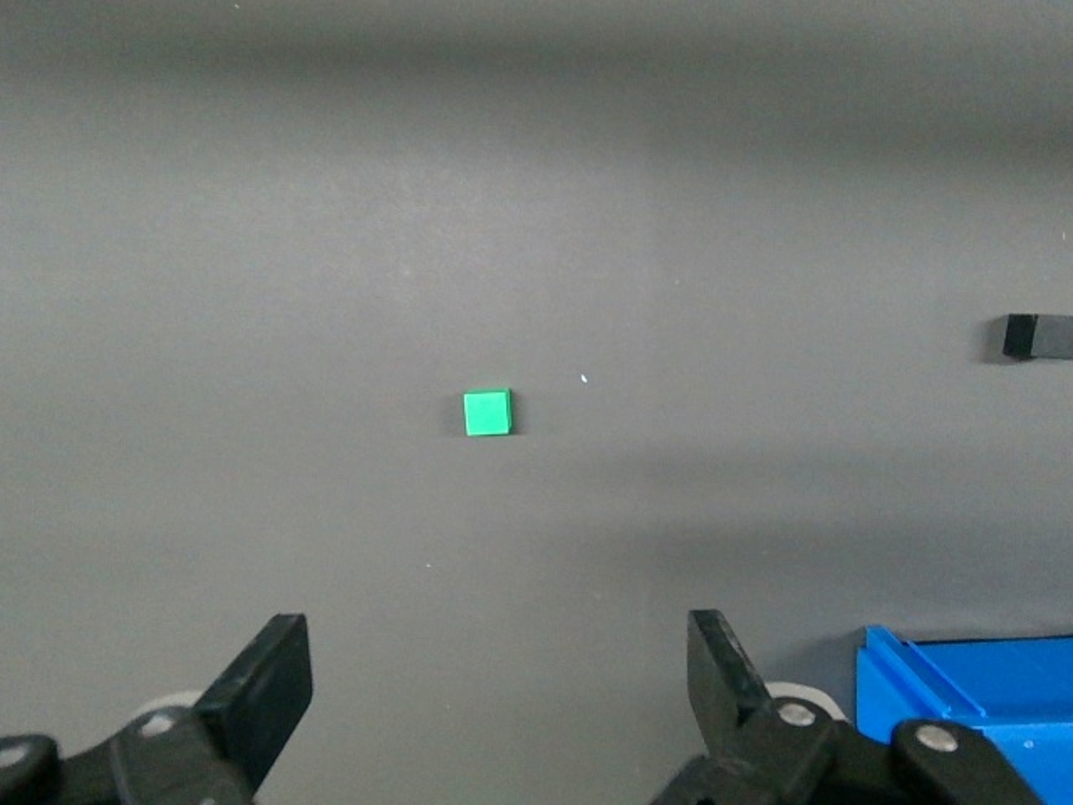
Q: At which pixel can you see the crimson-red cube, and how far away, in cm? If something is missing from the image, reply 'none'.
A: none
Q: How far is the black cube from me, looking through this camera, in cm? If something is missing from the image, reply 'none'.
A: 53.8 centimetres
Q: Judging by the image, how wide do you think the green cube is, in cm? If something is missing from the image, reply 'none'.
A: 4.3 centimetres
